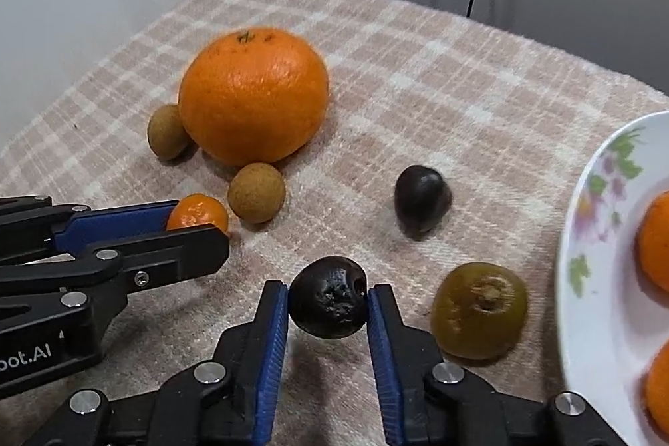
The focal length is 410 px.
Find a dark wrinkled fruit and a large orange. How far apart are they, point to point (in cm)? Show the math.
Dark wrinkled fruit: pixel (328, 292), depth: about 11.5 cm
Large orange: pixel (255, 90), depth: about 16.7 cm
Difference in the image plane: about 7.7 cm
Depth difference = 16.7 - 11.5 = 5.2 cm
Straight-line distance = sqrt(difference in the image plane^2 + depth difference^2) = sqrt(7.7^2 + 5.2^2) = 9.3 cm
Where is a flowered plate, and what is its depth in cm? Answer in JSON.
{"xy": [613, 322], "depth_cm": 10.5}
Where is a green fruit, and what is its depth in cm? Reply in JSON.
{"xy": [480, 304], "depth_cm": 11.2}
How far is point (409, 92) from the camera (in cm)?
21.2
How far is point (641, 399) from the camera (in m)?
0.09
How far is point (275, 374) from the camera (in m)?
0.09
